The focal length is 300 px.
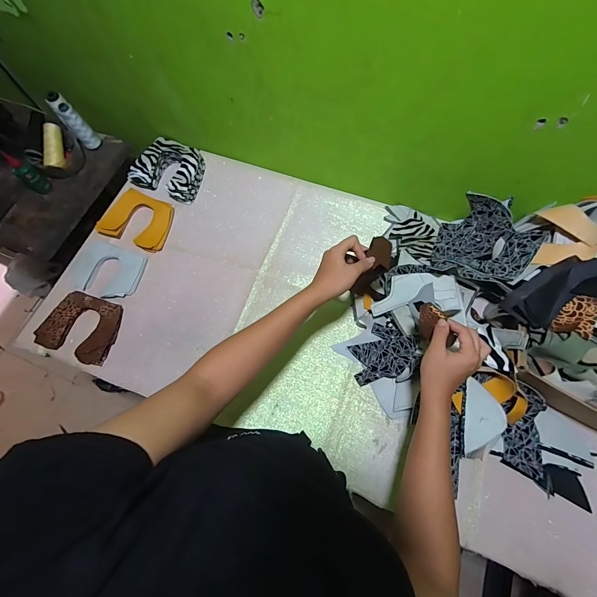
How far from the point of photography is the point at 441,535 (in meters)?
0.341

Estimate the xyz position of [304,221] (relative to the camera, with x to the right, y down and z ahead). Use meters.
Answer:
(0.015, -0.186, 0.722)

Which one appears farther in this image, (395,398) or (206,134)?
(206,134)

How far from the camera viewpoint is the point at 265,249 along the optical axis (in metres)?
0.697

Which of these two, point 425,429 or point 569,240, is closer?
point 425,429

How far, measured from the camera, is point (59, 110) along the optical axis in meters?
0.740

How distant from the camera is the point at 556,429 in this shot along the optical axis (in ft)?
1.729

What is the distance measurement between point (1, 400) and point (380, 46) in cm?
198.6

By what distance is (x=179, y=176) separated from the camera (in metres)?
0.735

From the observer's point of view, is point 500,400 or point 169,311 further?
point 169,311

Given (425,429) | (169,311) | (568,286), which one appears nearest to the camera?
(425,429)

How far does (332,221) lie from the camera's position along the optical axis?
0.720 m

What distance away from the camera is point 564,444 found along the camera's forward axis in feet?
1.707

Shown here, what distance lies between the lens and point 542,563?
48.8 centimetres

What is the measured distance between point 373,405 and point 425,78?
55.3 cm

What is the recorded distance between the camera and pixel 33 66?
0.777 meters

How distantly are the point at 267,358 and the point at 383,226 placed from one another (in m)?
0.459

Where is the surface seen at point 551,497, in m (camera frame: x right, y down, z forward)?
(0.428, 0.335, 0.503)

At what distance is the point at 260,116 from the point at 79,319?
59.1 centimetres

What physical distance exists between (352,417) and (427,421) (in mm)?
191

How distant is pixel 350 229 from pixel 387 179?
134 millimetres

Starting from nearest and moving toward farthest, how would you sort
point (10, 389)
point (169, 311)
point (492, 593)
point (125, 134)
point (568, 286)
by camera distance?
point (568, 286) < point (169, 311) < point (125, 134) < point (492, 593) < point (10, 389)

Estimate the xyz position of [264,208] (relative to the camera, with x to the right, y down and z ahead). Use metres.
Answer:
(-0.083, -0.222, 0.736)
